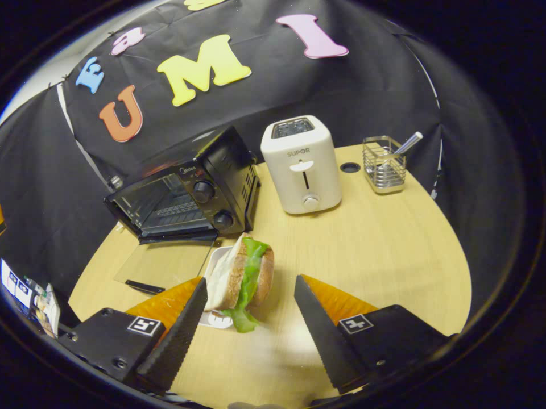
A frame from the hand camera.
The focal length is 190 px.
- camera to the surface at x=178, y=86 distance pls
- About 20.1 in.
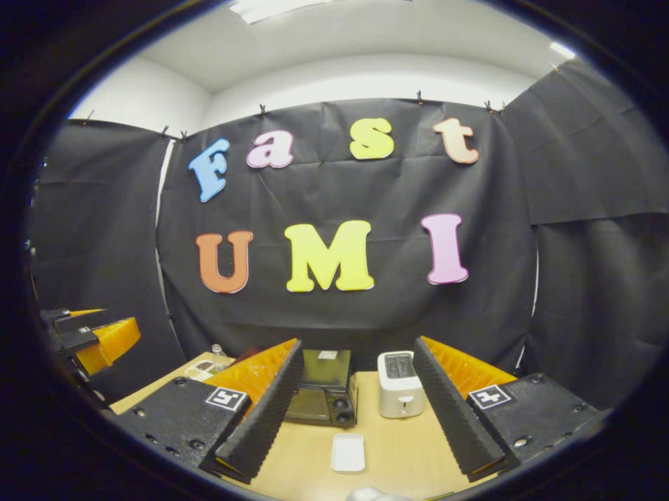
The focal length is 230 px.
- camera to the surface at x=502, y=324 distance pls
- About 27.5 in.
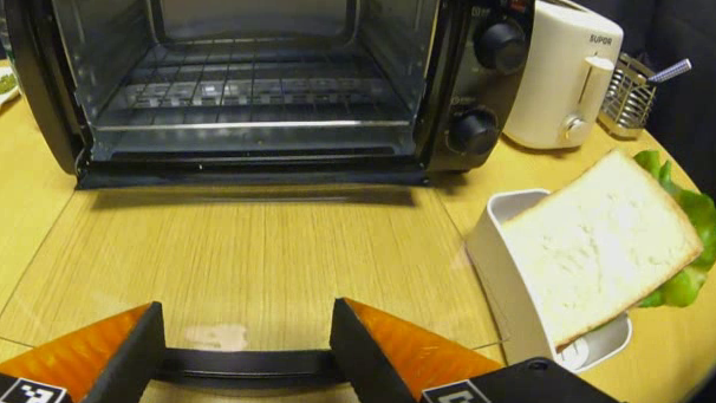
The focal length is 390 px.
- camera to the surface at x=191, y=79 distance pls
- About 11.9 in.
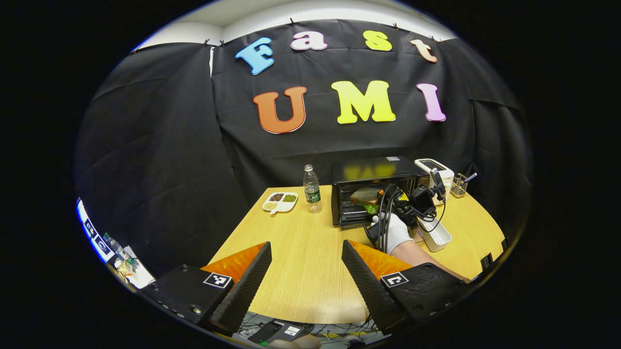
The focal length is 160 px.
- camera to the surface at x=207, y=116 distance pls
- About 26.4 in.
